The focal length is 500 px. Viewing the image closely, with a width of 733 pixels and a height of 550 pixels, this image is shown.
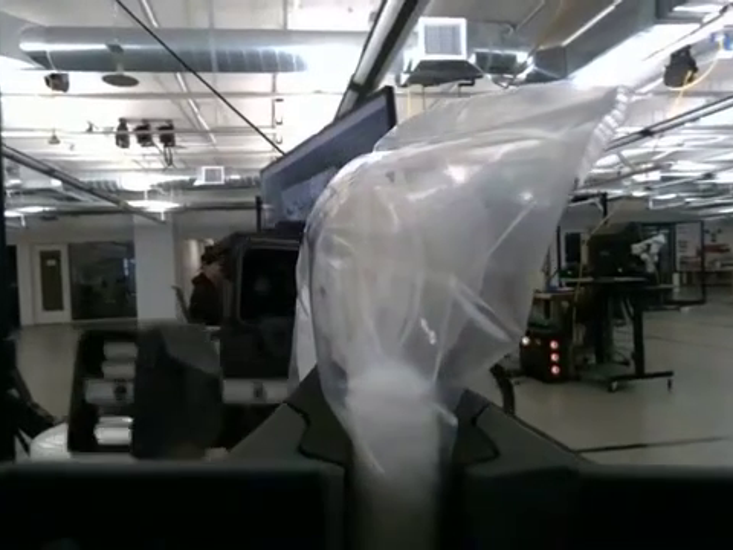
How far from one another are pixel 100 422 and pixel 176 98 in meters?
4.799

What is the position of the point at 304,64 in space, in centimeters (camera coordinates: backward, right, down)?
(-357.4, -45.3, -152.2)

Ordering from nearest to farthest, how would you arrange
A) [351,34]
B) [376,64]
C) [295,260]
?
[295,260], [376,64], [351,34]

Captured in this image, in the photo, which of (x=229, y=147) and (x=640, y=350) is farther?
(x=229, y=147)

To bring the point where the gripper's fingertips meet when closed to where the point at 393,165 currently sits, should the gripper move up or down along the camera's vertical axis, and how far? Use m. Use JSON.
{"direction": "up", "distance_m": 0.039}

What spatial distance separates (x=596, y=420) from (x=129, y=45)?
13.173 feet

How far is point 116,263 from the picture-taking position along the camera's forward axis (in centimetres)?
446.2

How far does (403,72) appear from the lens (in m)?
3.574

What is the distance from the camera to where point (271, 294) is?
0.858ft

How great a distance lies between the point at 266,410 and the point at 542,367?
15.376 feet

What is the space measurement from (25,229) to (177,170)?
1.486 meters

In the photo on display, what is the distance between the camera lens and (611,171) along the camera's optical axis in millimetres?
5300

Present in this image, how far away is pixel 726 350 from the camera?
5.275 metres

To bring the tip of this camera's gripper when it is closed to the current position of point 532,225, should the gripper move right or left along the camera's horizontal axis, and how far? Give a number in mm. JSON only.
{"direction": "right", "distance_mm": 26}

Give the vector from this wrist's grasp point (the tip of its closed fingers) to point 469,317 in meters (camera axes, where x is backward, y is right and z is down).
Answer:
(0.027, 0.015, -0.012)

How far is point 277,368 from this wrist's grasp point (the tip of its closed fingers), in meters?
0.140

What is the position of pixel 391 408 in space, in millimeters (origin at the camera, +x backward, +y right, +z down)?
(-71, 3, 19)

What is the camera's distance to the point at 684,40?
12.952 ft

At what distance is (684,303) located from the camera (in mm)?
5409

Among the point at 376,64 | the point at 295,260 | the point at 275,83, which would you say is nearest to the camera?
the point at 295,260

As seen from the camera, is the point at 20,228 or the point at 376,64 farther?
the point at 20,228

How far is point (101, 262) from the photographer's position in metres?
4.425

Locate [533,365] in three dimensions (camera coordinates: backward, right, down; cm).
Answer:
(-465.8, 151.2, 83.0)

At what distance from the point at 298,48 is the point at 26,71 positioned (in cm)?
198.2

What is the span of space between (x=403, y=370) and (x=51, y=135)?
530.7cm

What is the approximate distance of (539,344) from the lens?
4616 mm

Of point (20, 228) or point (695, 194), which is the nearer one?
point (20, 228)
